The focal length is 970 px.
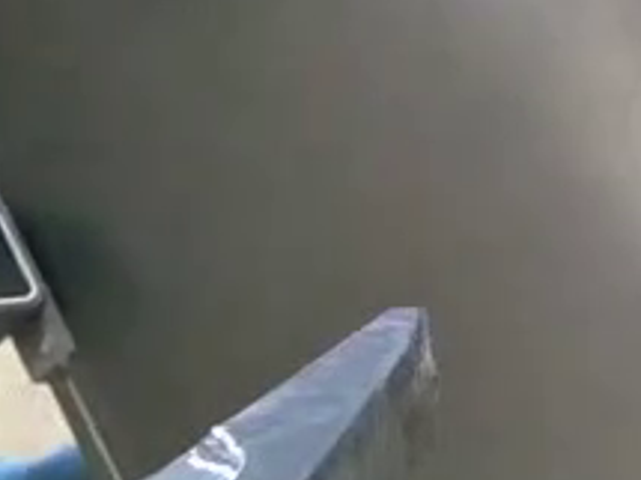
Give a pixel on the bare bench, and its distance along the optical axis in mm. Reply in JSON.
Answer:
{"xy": [493, 52], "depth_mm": 303}

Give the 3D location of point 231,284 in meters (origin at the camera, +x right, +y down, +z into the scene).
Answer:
(-0.029, 0.015, 0.355)

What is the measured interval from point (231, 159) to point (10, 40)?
0.124 m

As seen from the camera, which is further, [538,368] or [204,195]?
[204,195]

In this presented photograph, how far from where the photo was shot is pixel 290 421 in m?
0.079

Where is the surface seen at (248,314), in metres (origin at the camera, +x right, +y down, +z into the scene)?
(-0.023, 0.025, 0.350)

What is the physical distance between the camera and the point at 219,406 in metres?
0.355

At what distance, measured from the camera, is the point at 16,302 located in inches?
14.93

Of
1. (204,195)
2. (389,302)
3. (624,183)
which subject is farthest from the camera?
(204,195)

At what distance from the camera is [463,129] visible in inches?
12.09

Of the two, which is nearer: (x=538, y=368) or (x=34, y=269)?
(x=538, y=368)

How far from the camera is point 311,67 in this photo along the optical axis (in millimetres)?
341

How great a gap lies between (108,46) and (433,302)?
0.557 ft

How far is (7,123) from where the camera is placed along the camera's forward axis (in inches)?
16.58

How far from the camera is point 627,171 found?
276mm

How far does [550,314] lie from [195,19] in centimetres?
17.5

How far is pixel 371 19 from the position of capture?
32.8cm

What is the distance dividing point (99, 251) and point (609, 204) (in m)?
0.199
